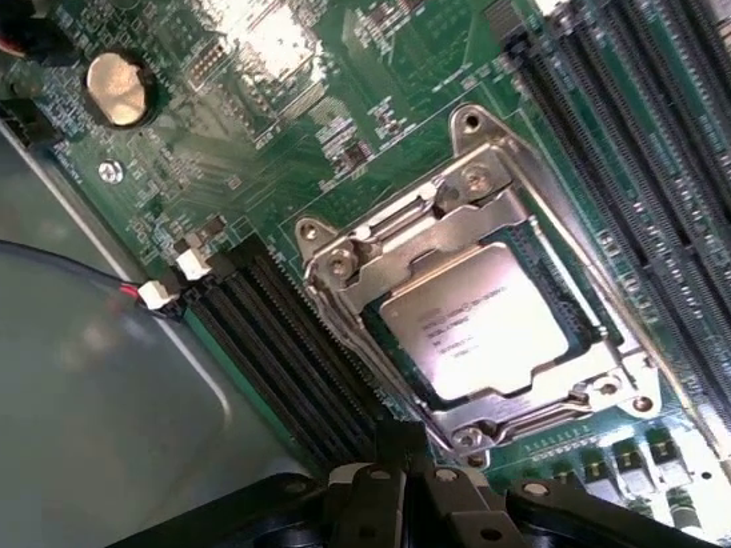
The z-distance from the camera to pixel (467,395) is 160 mm.
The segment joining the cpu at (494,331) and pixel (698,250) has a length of 54 mm.
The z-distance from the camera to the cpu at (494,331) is 148 mm.
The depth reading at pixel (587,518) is 91 mm.
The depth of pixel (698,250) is 130 mm.
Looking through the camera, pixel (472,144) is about 137 mm away.
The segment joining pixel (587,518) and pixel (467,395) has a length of 70 mm.
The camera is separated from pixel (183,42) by 149 mm.
